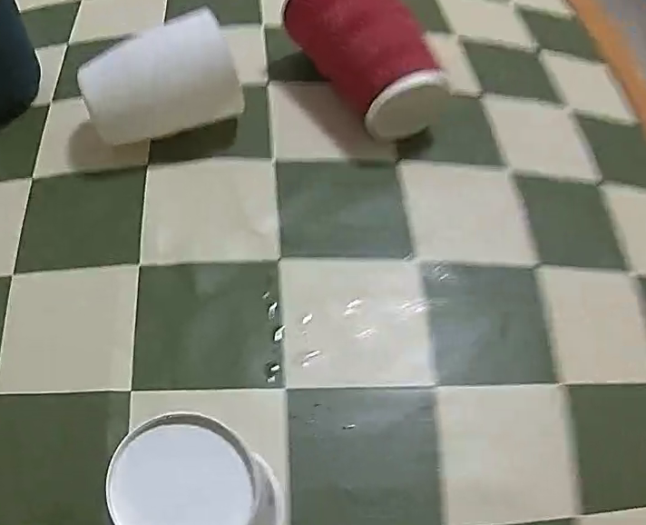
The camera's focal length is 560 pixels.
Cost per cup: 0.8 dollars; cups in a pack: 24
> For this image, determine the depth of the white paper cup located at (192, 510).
169 mm
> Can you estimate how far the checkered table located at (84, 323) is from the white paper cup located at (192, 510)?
159 mm
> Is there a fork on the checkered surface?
No, there isn't.
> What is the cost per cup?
0.8 dollars
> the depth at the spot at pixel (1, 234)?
316 mm
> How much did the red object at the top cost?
The photo doesn't show its price, so I can't tell.
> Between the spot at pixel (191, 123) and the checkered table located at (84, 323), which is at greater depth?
the spot at pixel (191, 123)
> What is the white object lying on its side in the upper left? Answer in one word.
Cup
